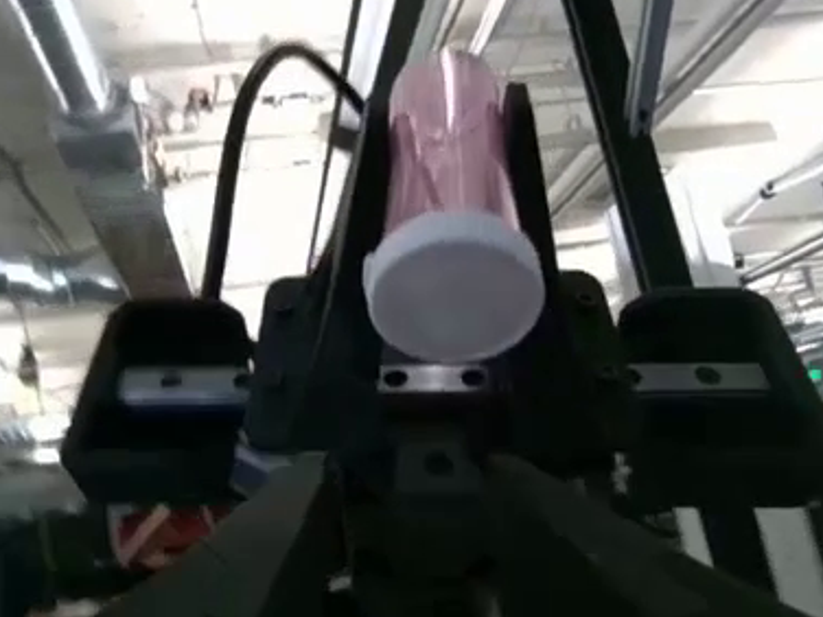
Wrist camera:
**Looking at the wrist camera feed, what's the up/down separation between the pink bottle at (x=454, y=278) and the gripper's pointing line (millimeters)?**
Up: 32 millimetres.

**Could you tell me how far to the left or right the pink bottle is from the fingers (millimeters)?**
Right: 5 millimetres.

